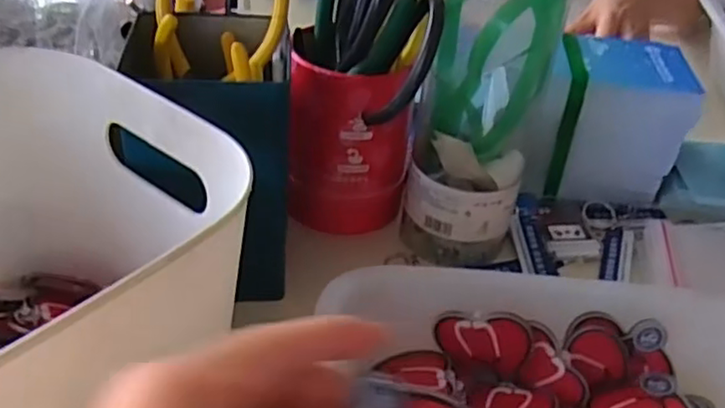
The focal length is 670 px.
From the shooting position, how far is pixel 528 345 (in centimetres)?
34.8

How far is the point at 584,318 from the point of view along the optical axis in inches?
14.11

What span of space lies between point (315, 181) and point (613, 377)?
0.22 metres

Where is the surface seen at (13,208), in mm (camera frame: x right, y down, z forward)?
(-186, 2, 359)

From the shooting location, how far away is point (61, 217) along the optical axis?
367 mm

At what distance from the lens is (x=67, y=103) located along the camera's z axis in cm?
33.5

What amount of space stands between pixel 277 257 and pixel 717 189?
340mm

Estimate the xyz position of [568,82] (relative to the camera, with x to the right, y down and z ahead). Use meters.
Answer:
(0.142, -0.084, 0.463)

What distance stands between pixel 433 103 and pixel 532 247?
0.13 metres

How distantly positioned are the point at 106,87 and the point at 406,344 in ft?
0.66

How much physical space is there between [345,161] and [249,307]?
11.1cm

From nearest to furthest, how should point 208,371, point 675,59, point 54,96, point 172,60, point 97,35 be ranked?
point 208,371 → point 54,96 → point 172,60 → point 97,35 → point 675,59

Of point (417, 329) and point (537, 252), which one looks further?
point (537, 252)

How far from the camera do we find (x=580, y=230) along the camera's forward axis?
0.49 metres

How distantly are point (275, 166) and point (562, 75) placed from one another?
22.4cm

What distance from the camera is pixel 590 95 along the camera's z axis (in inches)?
18.11

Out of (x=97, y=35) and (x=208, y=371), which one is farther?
(x=97, y=35)

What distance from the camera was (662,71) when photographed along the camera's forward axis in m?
0.48

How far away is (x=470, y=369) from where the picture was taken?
1.188 feet

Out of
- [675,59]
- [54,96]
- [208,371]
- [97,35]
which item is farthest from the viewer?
[675,59]

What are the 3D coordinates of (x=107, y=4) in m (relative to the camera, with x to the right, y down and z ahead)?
(-0.169, -0.133, 0.446)

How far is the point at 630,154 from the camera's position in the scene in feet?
1.56
